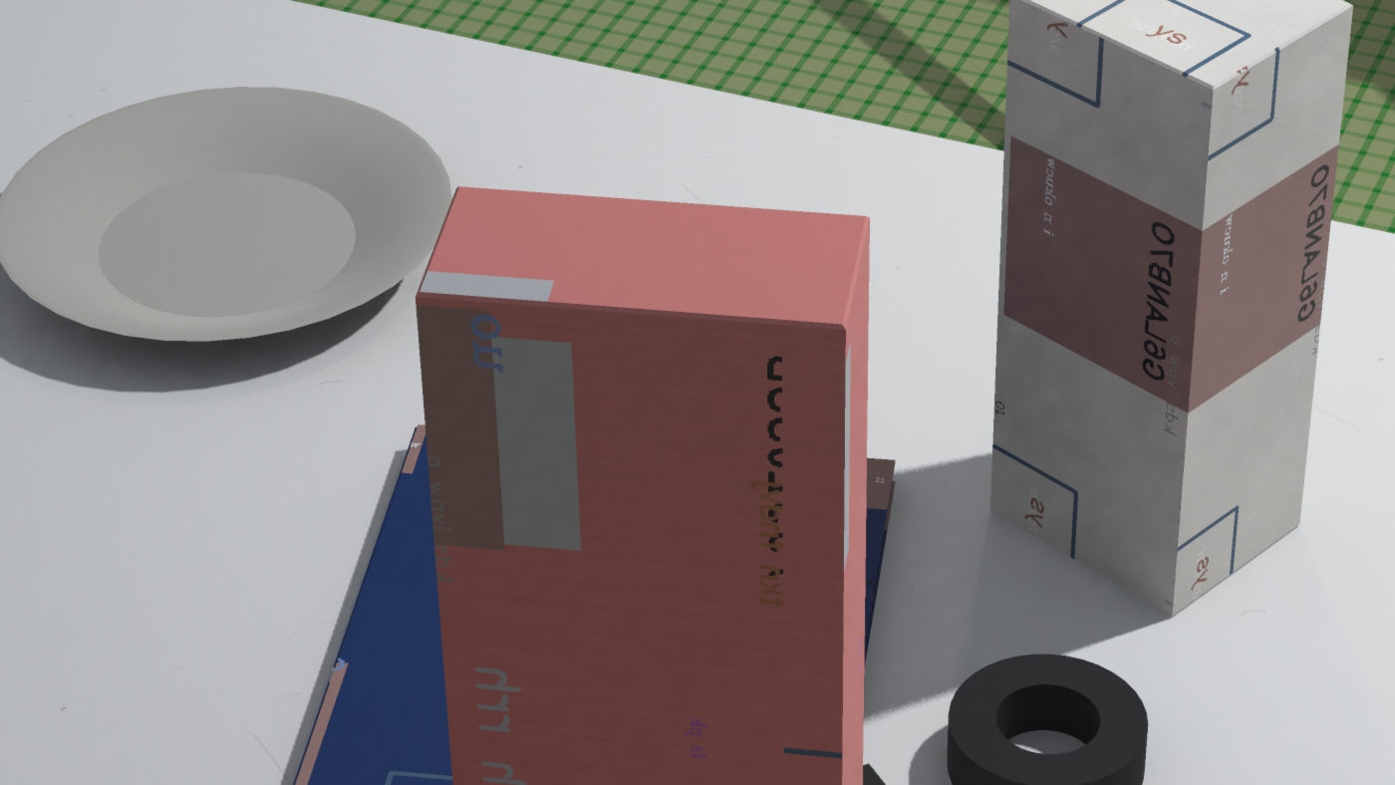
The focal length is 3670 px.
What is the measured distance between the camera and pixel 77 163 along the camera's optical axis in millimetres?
1392

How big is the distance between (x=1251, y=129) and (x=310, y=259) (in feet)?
1.332

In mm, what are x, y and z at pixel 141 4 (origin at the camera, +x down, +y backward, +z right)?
(-160, -1516, -230)

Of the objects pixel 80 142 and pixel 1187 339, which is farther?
pixel 80 142

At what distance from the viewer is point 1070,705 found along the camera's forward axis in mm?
1138

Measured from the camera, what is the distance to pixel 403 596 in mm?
1190

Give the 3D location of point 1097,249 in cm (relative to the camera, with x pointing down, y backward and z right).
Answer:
(-4.4, -113.8, 12.4)

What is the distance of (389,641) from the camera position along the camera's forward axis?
1.172m

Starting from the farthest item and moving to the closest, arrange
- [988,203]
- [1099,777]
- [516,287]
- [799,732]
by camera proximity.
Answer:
1. [988,203]
2. [1099,777]
3. [799,732]
4. [516,287]

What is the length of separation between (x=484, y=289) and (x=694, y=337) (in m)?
0.044

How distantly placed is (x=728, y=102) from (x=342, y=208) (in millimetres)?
166

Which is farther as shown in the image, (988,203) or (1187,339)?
(988,203)

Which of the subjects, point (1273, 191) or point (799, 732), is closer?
point (799, 732)

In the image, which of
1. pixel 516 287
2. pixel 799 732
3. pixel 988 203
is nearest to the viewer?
pixel 516 287

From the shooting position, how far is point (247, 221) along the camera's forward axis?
1.378 meters

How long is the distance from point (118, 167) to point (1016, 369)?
39.2 cm

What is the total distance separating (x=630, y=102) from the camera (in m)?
1.449

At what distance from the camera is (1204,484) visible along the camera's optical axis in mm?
1167

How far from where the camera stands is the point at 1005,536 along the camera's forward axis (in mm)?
1225

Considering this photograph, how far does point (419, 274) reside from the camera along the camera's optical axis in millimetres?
1355

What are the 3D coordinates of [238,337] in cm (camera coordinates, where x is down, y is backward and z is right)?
(-1.9, -129.1, -16.2)

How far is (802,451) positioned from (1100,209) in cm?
39.9

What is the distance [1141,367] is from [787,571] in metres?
0.399
